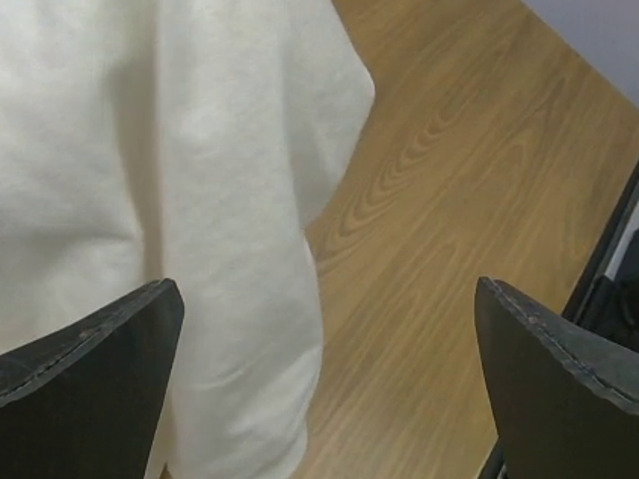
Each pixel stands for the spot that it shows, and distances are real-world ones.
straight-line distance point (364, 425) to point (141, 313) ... 12 inches
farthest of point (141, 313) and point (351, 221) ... point (351, 221)
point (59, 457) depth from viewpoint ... 4 inches
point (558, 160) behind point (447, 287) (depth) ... 5 inches
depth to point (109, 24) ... 5 inches
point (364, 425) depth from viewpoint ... 16 inches
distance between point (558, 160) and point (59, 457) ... 23 inches
